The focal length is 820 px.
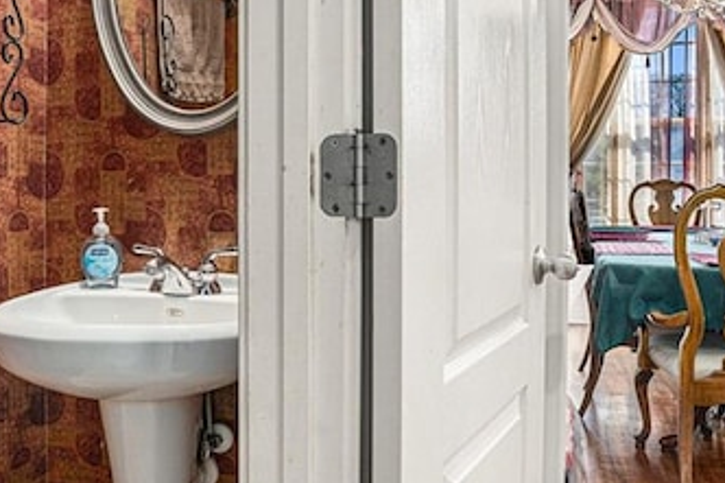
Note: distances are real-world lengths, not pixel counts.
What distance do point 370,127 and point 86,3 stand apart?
1212 millimetres

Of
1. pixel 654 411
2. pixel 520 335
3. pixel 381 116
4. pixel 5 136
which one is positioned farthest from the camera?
pixel 654 411

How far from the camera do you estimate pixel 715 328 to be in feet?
9.51

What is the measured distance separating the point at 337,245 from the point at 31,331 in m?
0.68

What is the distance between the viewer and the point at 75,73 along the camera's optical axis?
1813 millimetres

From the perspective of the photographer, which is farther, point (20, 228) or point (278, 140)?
point (20, 228)

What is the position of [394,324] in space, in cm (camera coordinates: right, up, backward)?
(3, -8, -85)

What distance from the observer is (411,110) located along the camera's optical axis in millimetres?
845

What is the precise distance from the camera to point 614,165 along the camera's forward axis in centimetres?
585

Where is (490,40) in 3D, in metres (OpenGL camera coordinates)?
(0.17, 0.27, -1.09)

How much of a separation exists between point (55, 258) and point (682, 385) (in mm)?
1866

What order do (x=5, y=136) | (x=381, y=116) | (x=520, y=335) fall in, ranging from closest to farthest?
1. (x=381, y=116)
2. (x=520, y=335)
3. (x=5, y=136)

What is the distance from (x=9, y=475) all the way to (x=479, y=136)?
1.34m

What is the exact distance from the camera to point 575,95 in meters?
5.80

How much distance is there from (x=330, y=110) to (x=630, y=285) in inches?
88.8

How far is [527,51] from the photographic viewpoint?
1294 mm

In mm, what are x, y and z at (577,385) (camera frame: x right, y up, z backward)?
(986, -652, -3800)

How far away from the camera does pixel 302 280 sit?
866 millimetres

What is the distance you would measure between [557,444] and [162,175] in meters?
0.95

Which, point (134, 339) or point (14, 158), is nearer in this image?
point (134, 339)

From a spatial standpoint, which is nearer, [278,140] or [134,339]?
[278,140]

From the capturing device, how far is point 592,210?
589cm

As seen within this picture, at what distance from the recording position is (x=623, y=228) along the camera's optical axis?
169 inches
